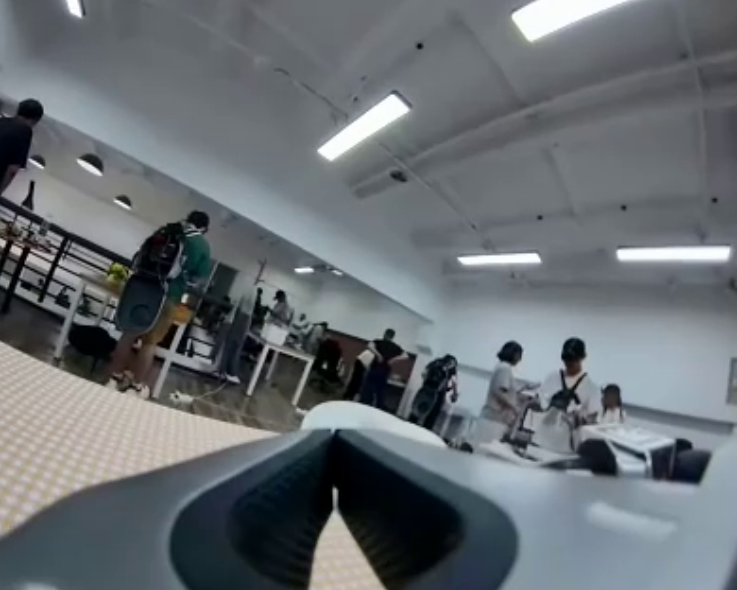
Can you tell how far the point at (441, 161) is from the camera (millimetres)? 3242 millimetres
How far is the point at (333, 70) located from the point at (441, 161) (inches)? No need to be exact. 63 inches
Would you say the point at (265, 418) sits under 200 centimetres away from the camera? no
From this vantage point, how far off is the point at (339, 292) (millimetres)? 5856 millimetres
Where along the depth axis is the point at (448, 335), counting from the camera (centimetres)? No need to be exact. 546 centimetres
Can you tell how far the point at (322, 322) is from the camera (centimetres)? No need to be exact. 570 centimetres
